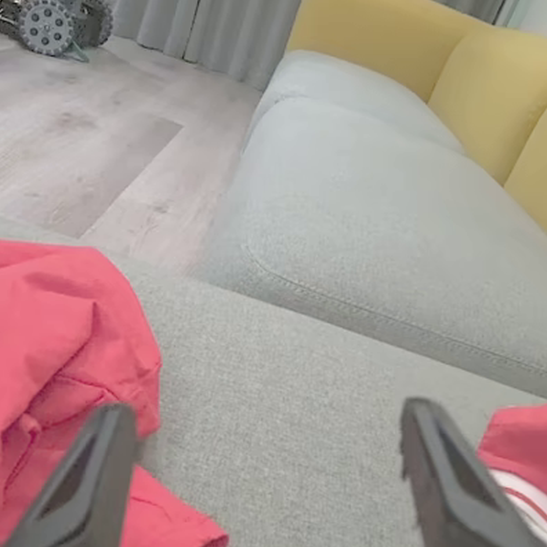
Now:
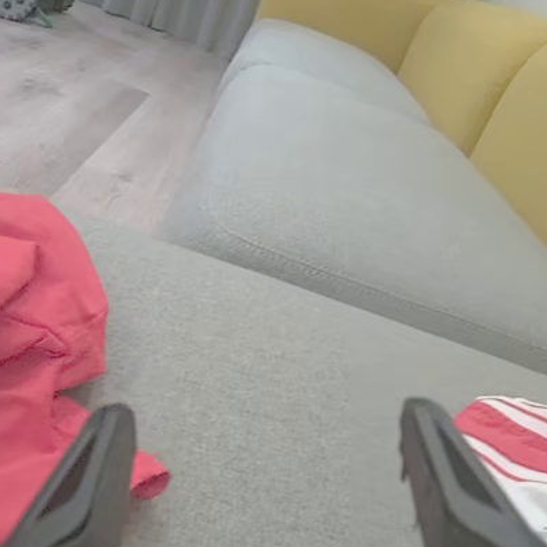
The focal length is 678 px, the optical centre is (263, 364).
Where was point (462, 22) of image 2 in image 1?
[493, 51]
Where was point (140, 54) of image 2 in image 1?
[173, 86]
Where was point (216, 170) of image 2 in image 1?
[254, 207]
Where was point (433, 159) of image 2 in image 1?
[468, 190]
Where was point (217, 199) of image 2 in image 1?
[256, 237]
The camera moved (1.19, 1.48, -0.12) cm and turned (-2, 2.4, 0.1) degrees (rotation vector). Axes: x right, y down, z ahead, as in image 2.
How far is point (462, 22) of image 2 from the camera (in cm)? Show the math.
Same point in image 1: (493, 51)
Lens distortion: small
With the camera's turn undone = (493, 51) rotated by (2, -2.4, -0.1) degrees = (465, 26)
Shift in y = 26 - 22 = 4 px, too small to triangulate
Estimated depth: about 205.7 cm
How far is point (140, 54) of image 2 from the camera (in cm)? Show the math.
Same point in image 1: (173, 86)
Lens distortion: small
With the camera's turn undone = (173, 86) rotated by (2, -2.4, -0.1) degrees = (142, 56)
Shift in x = 142 - 140 = 2 px, too small to triangulate
Estimated depth: about 281.9 cm
